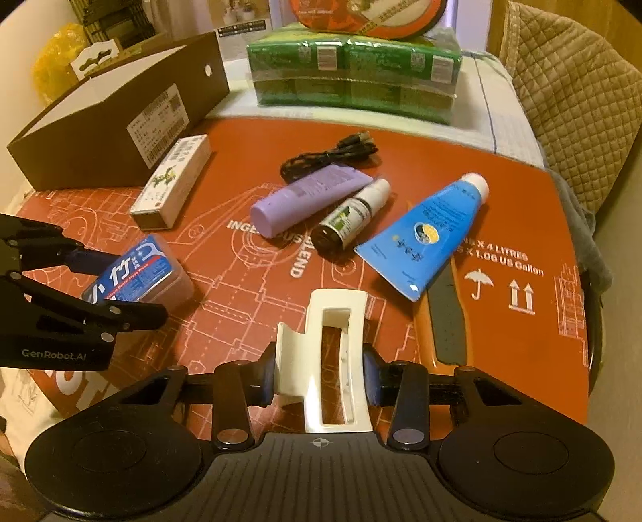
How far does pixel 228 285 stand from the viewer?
0.694 feet

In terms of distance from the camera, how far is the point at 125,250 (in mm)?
242

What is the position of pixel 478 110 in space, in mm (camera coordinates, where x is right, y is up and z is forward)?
(228, 240, 338)

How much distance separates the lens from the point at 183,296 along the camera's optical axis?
0.639 ft

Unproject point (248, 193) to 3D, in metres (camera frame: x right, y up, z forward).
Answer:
(-0.067, 0.079, 0.267)

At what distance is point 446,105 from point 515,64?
1.299 ft

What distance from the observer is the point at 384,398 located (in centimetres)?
9.6

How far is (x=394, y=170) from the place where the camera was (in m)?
0.270

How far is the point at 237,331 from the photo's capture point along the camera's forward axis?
0.190m

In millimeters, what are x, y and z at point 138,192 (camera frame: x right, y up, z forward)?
(-210, 99, 292)

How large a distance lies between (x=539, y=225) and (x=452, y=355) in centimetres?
17.3

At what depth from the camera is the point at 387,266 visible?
175 mm

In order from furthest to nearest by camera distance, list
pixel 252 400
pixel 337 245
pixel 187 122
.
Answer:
pixel 187 122 → pixel 337 245 → pixel 252 400

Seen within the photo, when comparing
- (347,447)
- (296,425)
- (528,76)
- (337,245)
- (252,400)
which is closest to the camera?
(347,447)

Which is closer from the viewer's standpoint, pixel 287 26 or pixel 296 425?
pixel 296 425

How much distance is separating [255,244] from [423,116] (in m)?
0.258

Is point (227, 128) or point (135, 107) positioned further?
point (227, 128)

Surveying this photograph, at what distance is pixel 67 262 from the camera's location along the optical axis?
15.9cm

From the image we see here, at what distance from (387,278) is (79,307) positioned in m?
0.168

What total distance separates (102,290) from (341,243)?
174 millimetres

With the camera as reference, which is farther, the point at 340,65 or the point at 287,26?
the point at 287,26

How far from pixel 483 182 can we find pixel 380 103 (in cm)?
17.9

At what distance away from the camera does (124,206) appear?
0.280 metres
